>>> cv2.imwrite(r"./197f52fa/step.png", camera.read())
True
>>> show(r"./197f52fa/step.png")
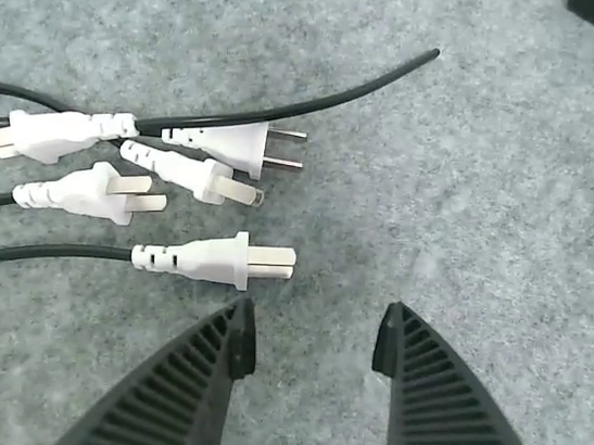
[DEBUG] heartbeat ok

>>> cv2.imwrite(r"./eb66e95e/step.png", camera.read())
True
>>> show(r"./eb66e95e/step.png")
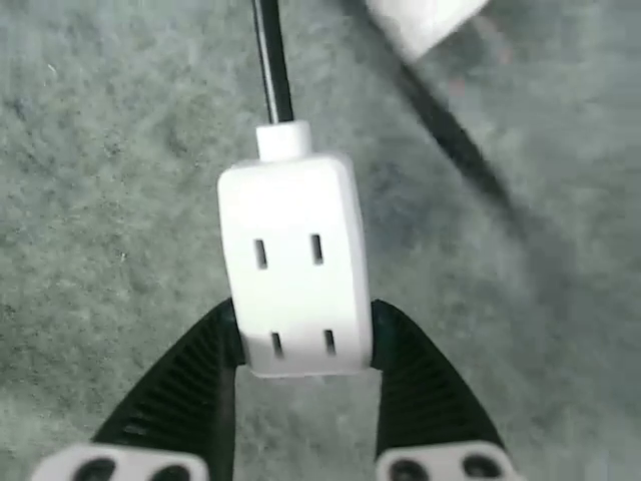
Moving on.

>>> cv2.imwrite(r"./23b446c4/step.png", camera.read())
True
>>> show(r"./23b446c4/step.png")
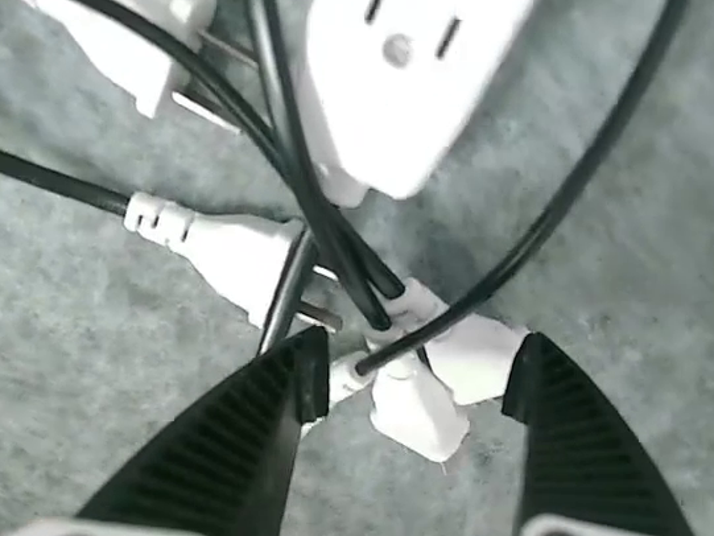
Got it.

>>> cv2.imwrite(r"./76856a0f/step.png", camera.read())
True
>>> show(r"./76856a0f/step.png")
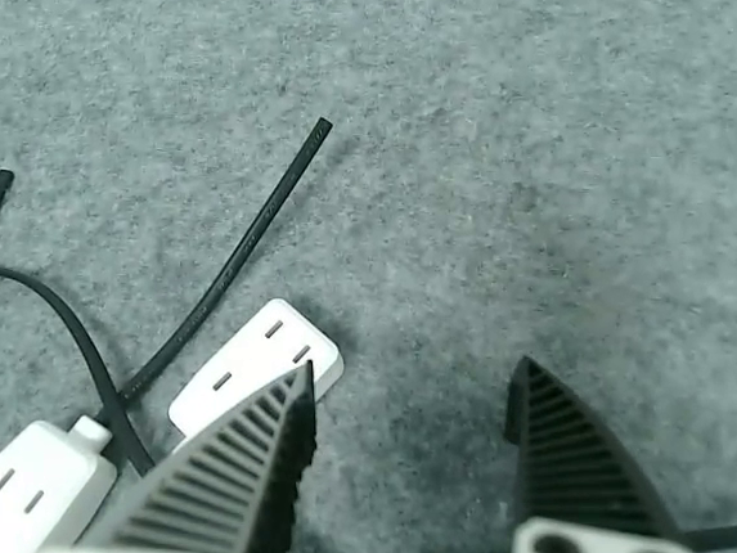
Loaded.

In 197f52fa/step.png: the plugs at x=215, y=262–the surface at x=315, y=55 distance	10 cm
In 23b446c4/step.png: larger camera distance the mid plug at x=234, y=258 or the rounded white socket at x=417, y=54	the mid plug
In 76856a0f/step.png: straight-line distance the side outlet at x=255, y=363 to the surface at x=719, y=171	18 cm
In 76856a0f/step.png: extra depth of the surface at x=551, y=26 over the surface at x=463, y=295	5 cm
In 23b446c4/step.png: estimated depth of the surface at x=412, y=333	13 cm
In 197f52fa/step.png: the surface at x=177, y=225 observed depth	18 cm
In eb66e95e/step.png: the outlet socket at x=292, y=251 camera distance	10 cm
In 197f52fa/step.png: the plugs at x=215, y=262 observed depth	16 cm
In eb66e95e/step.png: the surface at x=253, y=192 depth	10 cm
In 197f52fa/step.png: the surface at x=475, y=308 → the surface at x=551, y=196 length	6 cm
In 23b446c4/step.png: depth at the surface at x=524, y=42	11 cm
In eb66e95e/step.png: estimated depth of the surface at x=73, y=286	19 cm
